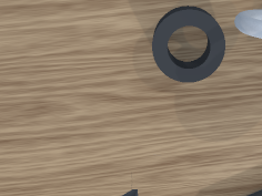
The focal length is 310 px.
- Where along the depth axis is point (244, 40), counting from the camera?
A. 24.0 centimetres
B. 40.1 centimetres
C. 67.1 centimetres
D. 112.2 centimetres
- A. 24.0 centimetres
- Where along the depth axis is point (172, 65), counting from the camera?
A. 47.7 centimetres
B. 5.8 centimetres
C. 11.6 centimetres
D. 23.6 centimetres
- D. 23.6 centimetres
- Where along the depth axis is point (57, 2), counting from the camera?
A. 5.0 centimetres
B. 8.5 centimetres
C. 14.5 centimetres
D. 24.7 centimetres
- D. 24.7 centimetres
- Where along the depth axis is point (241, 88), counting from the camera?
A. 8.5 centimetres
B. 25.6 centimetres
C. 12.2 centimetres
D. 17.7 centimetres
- B. 25.6 centimetres
